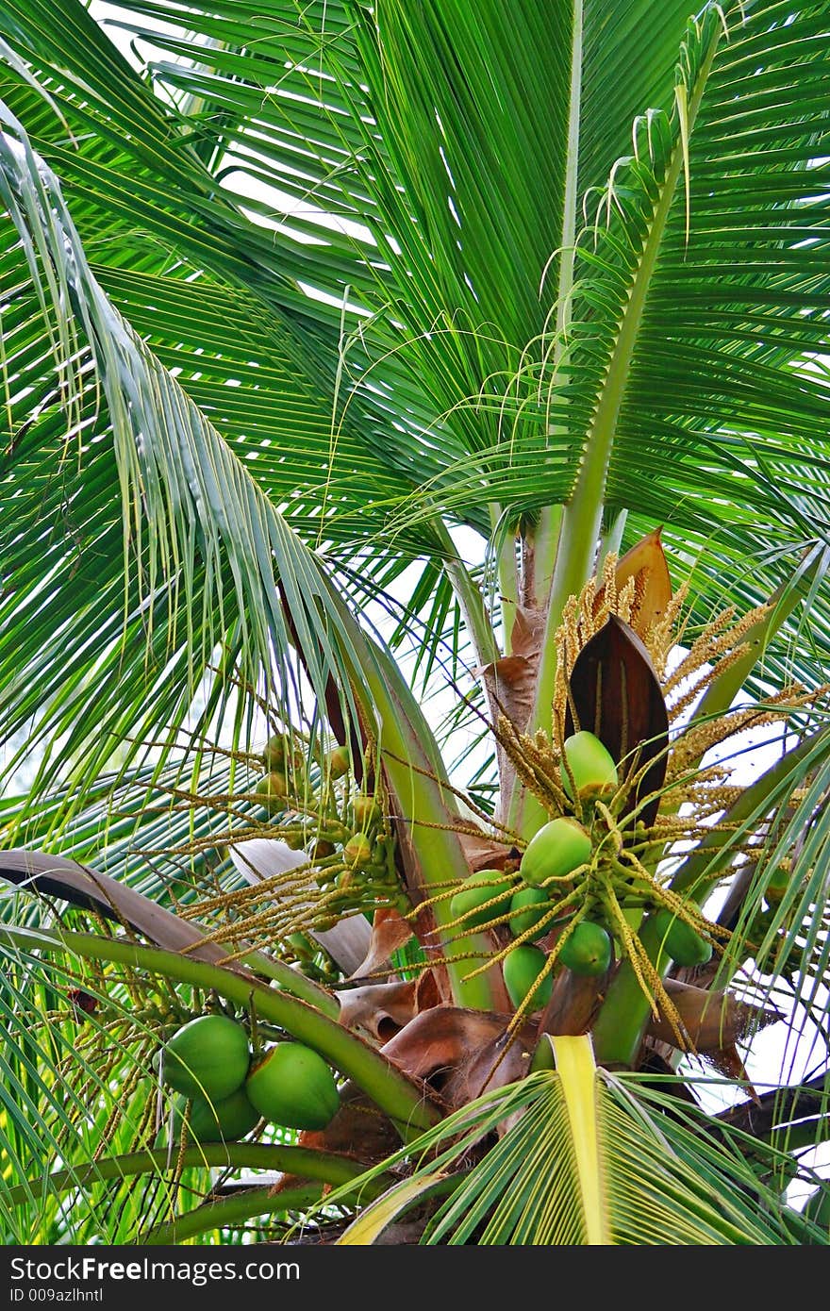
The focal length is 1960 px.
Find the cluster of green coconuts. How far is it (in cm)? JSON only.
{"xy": [539, 898], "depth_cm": 417.0}
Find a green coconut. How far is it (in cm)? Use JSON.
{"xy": [215, 1119], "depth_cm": 433.4}
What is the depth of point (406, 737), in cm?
472.2
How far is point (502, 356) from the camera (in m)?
5.218
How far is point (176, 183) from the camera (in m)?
5.280
